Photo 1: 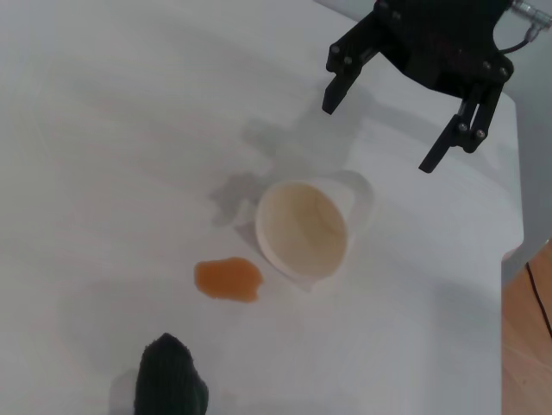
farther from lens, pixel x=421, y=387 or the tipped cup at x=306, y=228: The tipped cup at x=306, y=228.
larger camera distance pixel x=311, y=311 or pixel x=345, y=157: Pixel x=345, y=157.
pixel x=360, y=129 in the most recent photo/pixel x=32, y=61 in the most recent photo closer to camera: Pixel x=32, y=61 in the most recent photo.
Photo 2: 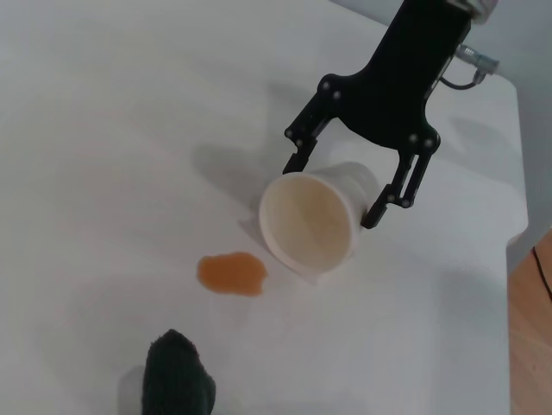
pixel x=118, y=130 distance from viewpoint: 0.427 m.
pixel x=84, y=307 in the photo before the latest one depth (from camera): 0.298 m.
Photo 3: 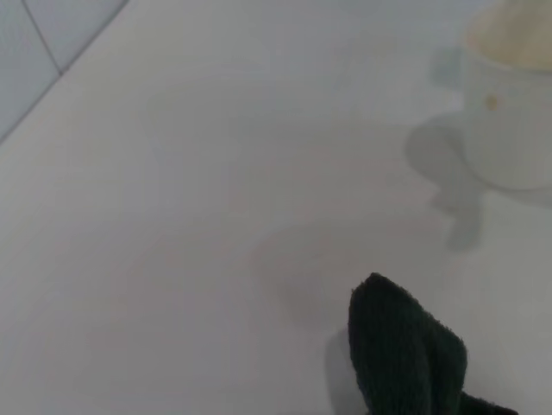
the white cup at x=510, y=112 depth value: 0.250 m.
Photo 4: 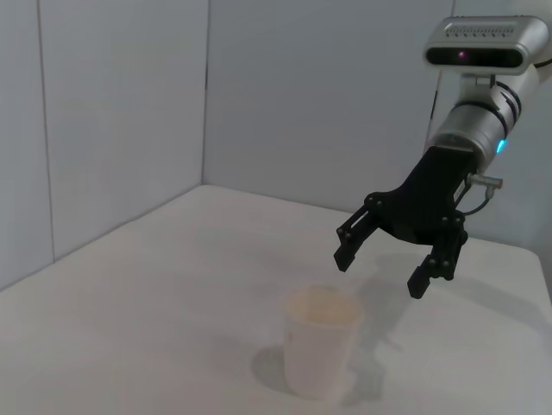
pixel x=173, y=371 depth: 0.477 m.
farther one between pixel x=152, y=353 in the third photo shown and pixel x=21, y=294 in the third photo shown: Pixel x=21, y=294 in the third photo shown.
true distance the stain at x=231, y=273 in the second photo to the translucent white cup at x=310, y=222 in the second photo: 0.072 m.
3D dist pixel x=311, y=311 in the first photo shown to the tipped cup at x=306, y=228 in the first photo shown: 0.082 m.
